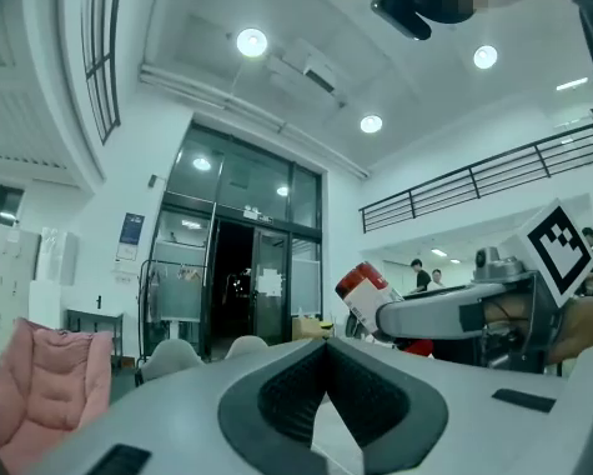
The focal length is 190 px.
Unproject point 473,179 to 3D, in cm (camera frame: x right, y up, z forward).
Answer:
(384.5, 136.1, 300.2)

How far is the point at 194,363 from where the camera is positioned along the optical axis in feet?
3.96

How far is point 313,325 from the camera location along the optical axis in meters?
3.62

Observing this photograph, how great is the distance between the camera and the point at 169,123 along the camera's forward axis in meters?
3.12

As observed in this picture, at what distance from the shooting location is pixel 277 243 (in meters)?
4.32

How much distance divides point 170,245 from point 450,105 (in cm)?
716.4

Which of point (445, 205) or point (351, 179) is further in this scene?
point (351, 179)

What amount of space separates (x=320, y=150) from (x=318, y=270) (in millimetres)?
3344

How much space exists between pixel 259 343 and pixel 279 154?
4.60 m

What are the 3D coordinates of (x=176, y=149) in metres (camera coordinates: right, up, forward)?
(-2.281, 1.646, 3.167)

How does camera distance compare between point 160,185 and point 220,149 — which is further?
point 220,149

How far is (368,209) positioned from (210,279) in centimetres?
479.6

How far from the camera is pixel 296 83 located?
11.441ft

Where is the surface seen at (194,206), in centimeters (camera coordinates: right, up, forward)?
(-192.8, 57.8, 339.4)

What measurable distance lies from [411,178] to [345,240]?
2580 mm

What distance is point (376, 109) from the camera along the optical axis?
4383mm

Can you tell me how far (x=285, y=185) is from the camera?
4.88 m

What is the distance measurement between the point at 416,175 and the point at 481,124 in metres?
2.22

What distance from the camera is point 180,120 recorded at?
10.687ft

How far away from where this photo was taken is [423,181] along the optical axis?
4.13 m

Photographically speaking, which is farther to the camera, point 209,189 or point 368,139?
point 368,139
